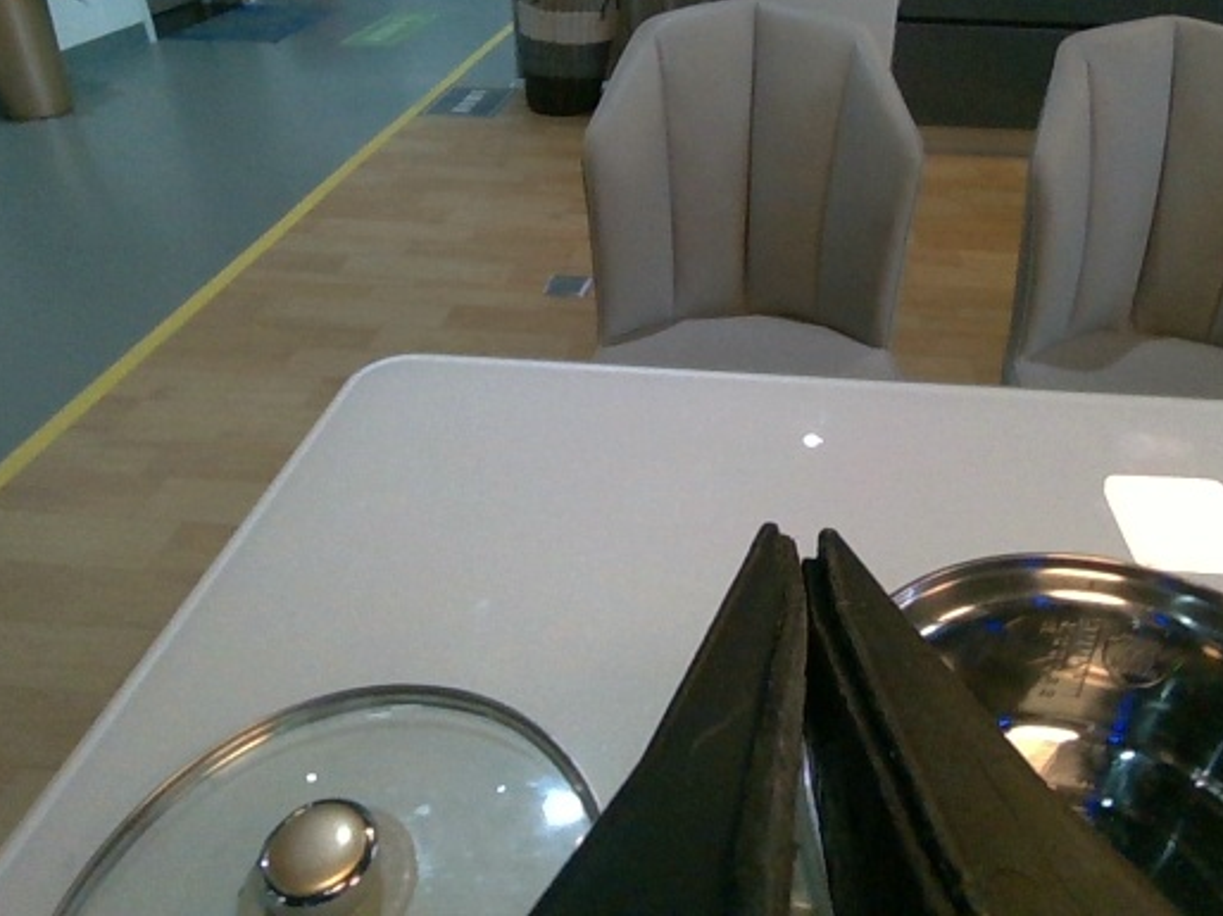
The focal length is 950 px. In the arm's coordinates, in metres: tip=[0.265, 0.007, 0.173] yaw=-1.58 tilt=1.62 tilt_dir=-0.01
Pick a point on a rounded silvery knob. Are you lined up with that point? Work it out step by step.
Rounded silvery knob: pixel (320, 850)
Spot straight below the gripper: below the picture
Offset right in the picture ≈ -0.155 m
Offset up in the picture ≈ 0.165 m
Picture right, in the arm's axes = (cos(yaw), sin(yaw)) = (cos(-1.58), sin(-1.58)) = (-0.009, -1.000)
Picture up, in the arm's axes = (-sin(yaw), cos(yaw)) = (1.000, -0.009)
Move = offset right · picture right + offset up · picture up = -0.155 · (-0.009, -1.000) + 0.165 · (1.000, -0.009) = (0.166, 0.154) m
New position = tip + move = (0.265, 0.007) + (0.166, 0.154) = (0.431, 0.161) m
Length of the move = √(0.166² + 0.154²) = 0.226 m
Lined up (within 0.02 m)? 0.226 ≥ 0.02, so no
